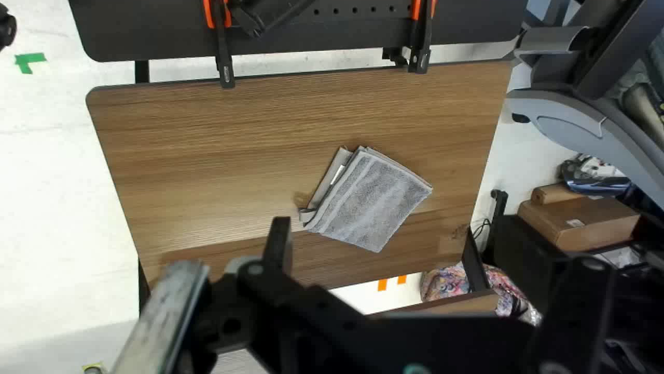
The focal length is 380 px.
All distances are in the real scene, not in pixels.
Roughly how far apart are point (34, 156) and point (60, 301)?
1.998ft

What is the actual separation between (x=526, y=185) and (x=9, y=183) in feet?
5.706

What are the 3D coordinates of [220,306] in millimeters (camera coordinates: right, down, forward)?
(-33, 33, 109)

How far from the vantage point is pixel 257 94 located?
55.2cm

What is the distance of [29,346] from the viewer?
1.486m

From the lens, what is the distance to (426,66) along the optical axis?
22.20 inches

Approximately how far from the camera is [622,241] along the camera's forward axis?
1416 mm

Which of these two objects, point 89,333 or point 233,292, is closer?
point 233,292

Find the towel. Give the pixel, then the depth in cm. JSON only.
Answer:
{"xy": [371, 200], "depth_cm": 70.3}

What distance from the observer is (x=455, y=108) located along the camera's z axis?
25.46 inches

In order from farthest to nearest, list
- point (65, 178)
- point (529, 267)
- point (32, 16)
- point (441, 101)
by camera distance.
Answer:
point (65, 178) > point (32, 16) > point (441, 101) > point (529, 267)

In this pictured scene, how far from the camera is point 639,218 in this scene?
1.365 meters

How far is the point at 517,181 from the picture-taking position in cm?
142.2

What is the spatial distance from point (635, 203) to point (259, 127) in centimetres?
148.5

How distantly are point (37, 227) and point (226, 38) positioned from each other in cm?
118.2

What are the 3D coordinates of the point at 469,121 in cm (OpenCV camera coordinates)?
(23.7, -11.7, 66.8)

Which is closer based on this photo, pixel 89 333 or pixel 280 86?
pixel 280 86

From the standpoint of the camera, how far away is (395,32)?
1.795 feet
